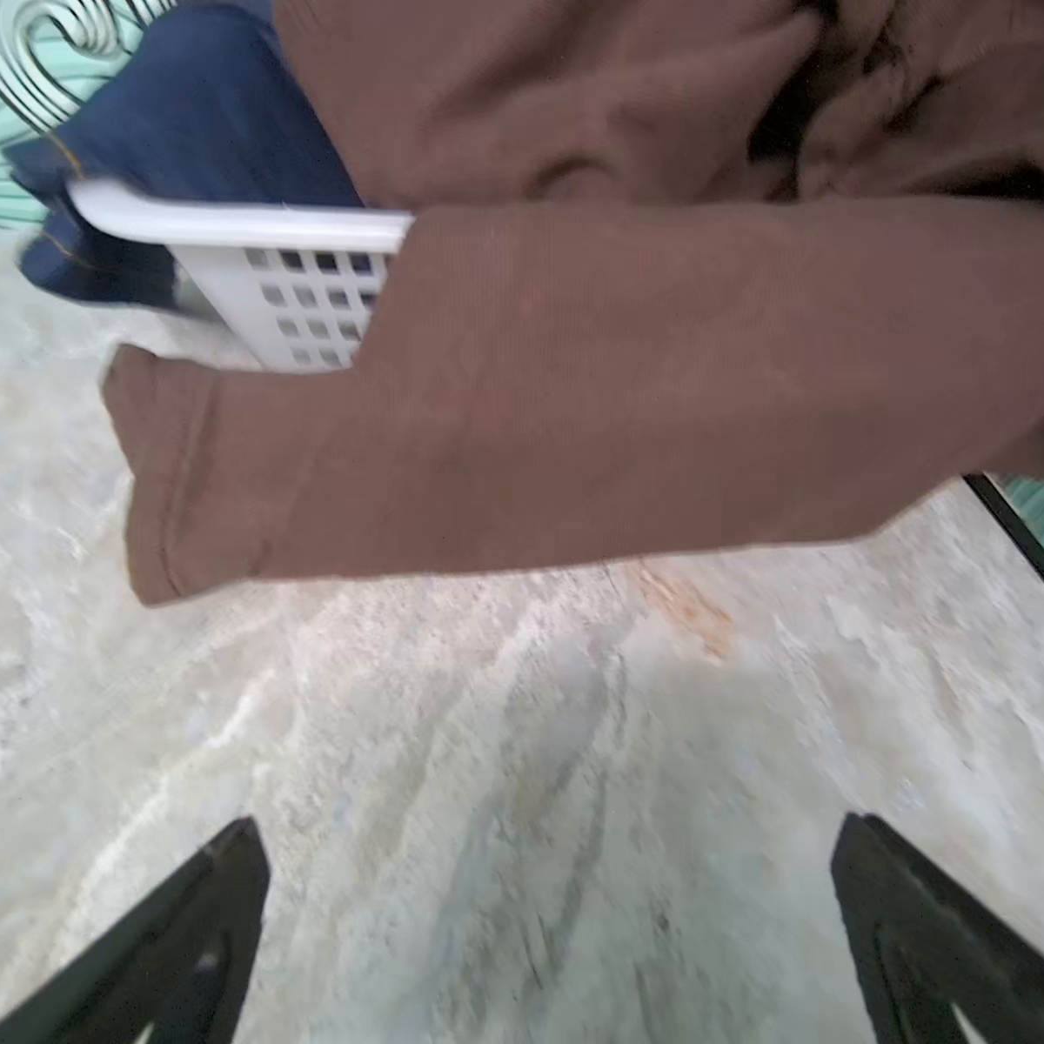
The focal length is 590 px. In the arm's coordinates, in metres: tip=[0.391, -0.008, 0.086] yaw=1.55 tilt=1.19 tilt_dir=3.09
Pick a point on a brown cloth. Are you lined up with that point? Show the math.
Brown cloth: at (807, 258)
Spot straight below the gripper: (518, 933)
Offset right in the picture ≈ 0.067 m
Offset up in the picture ≈ 0.124 m
Picture right, in the arm's axes = (cos(yaw), sin(yaw)) = (cos(1.55), sin(1.55)) = (0.021, 1.000)
Picture up, in the arm's axes = (-sin(yaw), cos(yaw)) = (-1.000, 0.021)
Move = offset right × picture right + offset up × picture up = 0.067 × (0.021, 1.000) + 0.124 × (-1.000, 0.021) = (-0.123, 0.070) m
New position = tip + move = (0.391, -0.008) + (-0.123, 0.070) = (0.268, 0.062) m
Distance to move = √((-0.123)² + 0.070²) = 0.142 m
Lined up (within 0.02 m)? 0.142 ≥ 0.02, so no
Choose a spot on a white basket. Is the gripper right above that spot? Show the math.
White basket: at (285, 270)
Spot straight below the gripper: (518, 933)
Offset right in the picture ≈ -0.079 m
Offset up in the picture ≈ 0.147 m
Picture right, in the arm's axes = (cos(yaw), sin(yaw)) = (cos(1.55), sin(1.55)) = (0.021, 1.000)
Picture up, in the arm's axes = (-sin(yaw), cos(yaw)) = (-1.000, 0.021)
Move = offset right × picture right + offset up × picture up = -0.079 × (0.021, 1.000) + 0.147 × (-1.000, 0.021) = (-0.149, -0.076) m
New position = tip + move = (0.391, -0.008) + (-0.149, -0.076) = (0.242, -0.084) m
Distance to move = √((-0.149)² + (-0.076)²) = 0.167 m
Lined up (within 0.02 m)? 0.167 ≥ 0.02, so no
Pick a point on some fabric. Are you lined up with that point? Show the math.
Fabric: at (198, 124)
Spot straight below the gripper: (518, 933)
Offset right in the picture ≈ -0.120 m
Offset up in the picture ≈ 0.207 m
Picture right, in the arm's axes = (cos(yaw), sin(yaw)) = (cos(1.55), sin(1.55)) = (0.021, 1.000)
Picture up, in the arm's axes = (-sin(yaw), cos(yaw)) = (-1.000, 0.021)
Move = offset right × picture right + offset up × picture up = -0.120 × (0.021, 1.000) + 0.207 × (-1.000, 0.021) = (-0.210, -0.116) m
New position = tip + move = (0.391, -0.008) + (-0.210, -0.116) = (0.181, -0.124) m
Distance to move = √((-0.210)² + (-0.116)²) = 0.240 m
Lined up (within 0.02 m)? 0.240 ≥ 0.02, so no
